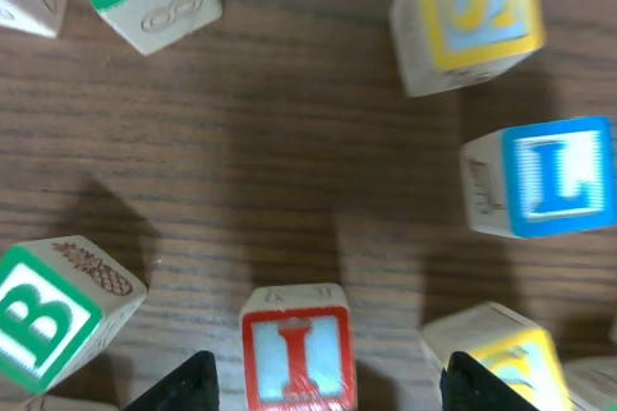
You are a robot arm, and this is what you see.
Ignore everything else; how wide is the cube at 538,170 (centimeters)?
about 3 centimeters

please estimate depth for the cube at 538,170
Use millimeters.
about 110 millimeters

